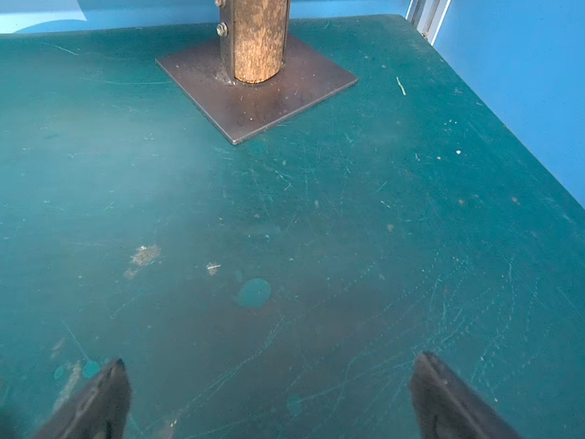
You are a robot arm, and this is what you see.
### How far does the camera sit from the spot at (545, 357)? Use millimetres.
200

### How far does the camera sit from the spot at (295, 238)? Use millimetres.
223

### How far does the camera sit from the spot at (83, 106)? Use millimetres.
272

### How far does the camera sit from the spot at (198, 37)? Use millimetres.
357

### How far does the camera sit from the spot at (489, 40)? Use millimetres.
359

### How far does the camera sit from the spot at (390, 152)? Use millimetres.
282

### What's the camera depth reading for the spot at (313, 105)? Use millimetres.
307

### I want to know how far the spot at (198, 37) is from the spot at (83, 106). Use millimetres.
155

